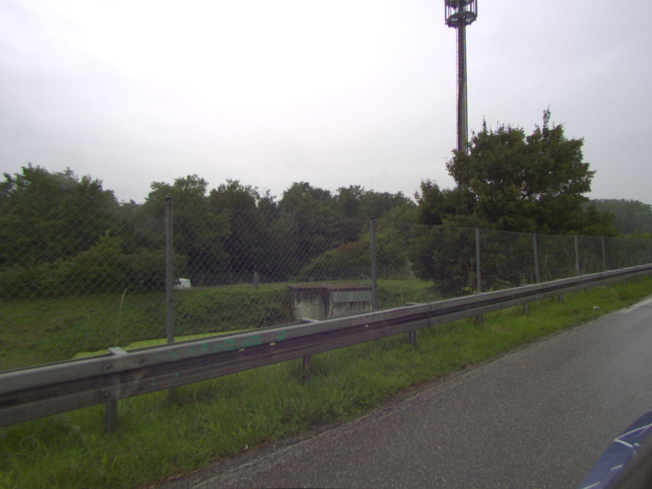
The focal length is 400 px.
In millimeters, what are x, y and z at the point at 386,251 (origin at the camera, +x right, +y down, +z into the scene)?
(7934, 905, 53907)

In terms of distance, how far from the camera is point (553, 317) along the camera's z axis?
8181 mm

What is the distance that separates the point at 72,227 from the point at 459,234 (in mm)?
55240

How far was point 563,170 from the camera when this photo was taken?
16.8 metres

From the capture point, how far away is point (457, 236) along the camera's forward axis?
51.9 feet

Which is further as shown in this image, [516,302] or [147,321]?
[147,321]

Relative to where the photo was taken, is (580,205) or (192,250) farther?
(192,250)

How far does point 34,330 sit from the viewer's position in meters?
29.6

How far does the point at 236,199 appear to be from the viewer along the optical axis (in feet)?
237

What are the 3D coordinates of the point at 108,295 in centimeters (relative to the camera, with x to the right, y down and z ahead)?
(-2018, 452, 3638)

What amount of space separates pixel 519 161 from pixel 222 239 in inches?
2484

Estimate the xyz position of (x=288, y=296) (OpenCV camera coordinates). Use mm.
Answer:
(-3986, 5282, 42545)

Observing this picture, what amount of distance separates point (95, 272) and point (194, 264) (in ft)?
89.2

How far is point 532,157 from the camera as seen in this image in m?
16.8

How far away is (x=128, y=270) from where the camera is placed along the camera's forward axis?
37.6 meters

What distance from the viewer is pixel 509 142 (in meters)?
17.4

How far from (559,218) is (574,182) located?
1.52 metres

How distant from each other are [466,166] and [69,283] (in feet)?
113

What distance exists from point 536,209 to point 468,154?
4.12 metres

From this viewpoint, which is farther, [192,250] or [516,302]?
[192,250]

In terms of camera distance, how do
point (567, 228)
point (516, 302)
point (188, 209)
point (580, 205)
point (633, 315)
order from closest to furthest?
point (516, 302)
point (633, 315)
point (567, 228)
point (580, 205)
point (188, 209)

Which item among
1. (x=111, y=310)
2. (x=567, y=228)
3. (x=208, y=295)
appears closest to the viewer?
(x=567, y=228)

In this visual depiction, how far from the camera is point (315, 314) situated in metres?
41.4
